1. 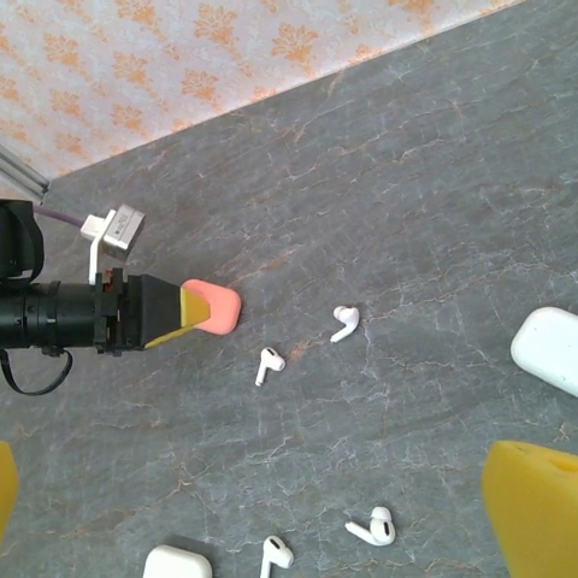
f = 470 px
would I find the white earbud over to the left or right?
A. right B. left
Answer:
A.
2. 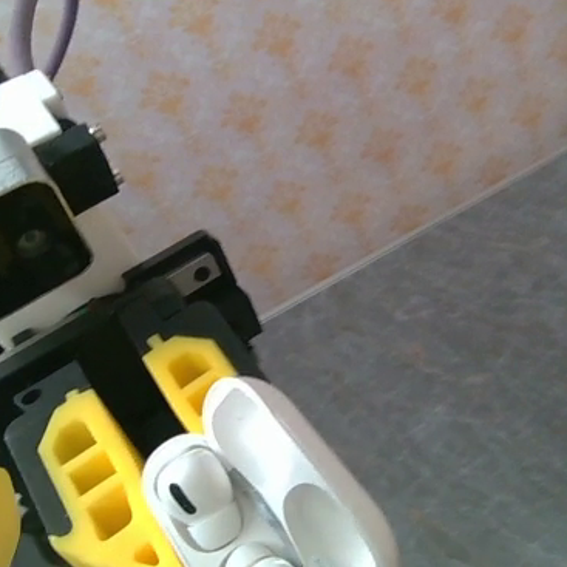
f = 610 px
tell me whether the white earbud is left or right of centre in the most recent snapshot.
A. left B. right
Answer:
A.
